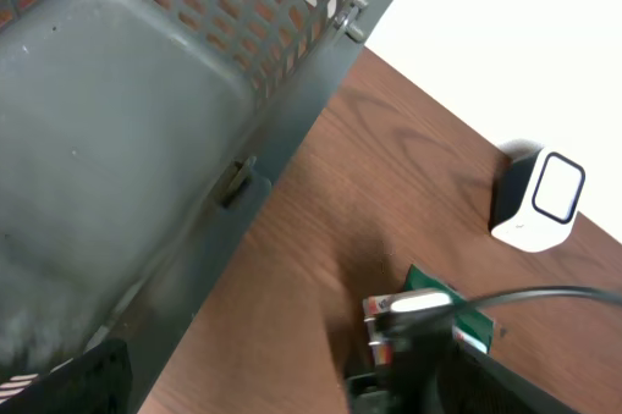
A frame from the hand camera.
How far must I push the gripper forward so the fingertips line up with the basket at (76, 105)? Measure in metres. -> I'd say 0.320 metres.
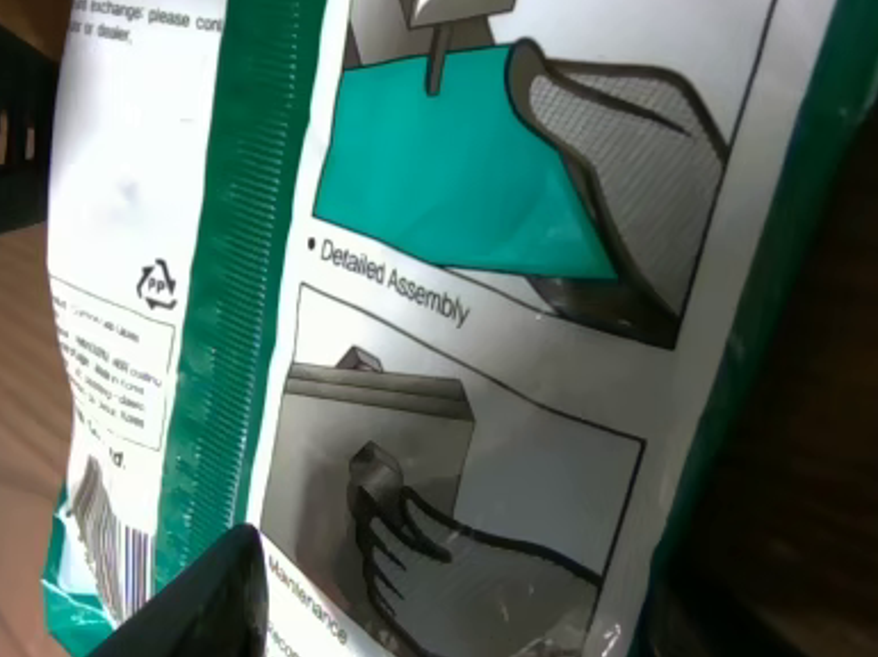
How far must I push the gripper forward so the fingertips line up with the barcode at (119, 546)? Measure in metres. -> I'd say 0.029 metres.
